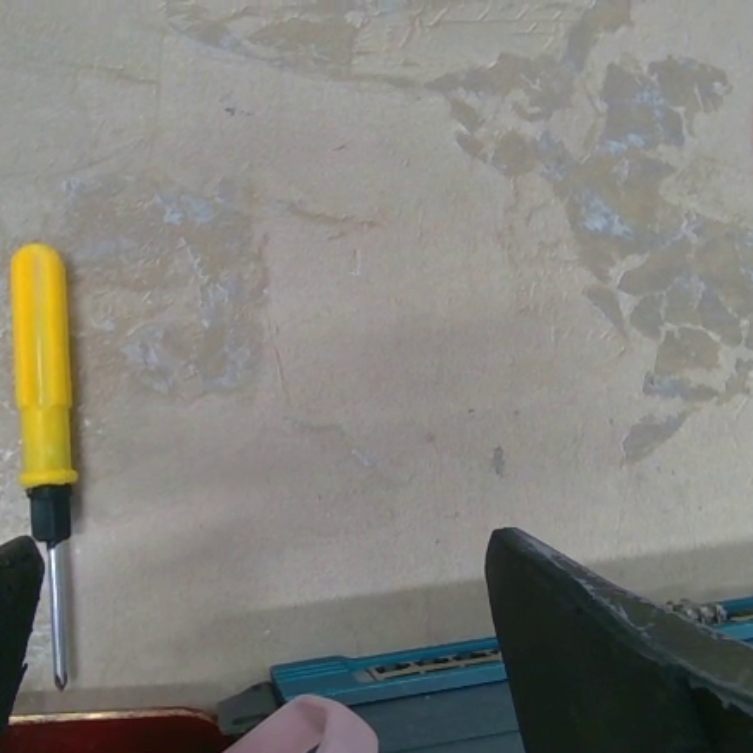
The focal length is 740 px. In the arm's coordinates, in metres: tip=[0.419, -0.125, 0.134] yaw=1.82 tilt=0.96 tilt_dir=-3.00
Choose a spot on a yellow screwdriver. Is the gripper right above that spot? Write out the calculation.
Yellow screwdriver: pixel (40, 276)
Spot straight below the gripper: (231, 532)
Offset right in the image ≈ -0.066 m
Offset up in the image ≈ 0.084 m
Image right, in the arm's axes = (cos(yaw), sin(yaw)) = (cos(1.82), sin(1.82)) = (-0.247, 0.969)
Image up, in the arm's axes = (-sin(yaw), cos(yaw)) = (-0.969, -0.247)
Move = offset right * image right + offset up * image up = -0.066 * (-0.247, 0.969) + 0.084 * (-0.969, -0.247) = (-0.065, -0.085) m
Target = tip + move = (0.419, -0.125) + (-0.065, -0.085) = (0.354, -0.210) m
Distance to move = sqrt((-0.065)^2 + (-0.085)^2) = 0.107 m
Lined up (within 0.02 m)? 0.107 >= 0.02, so no
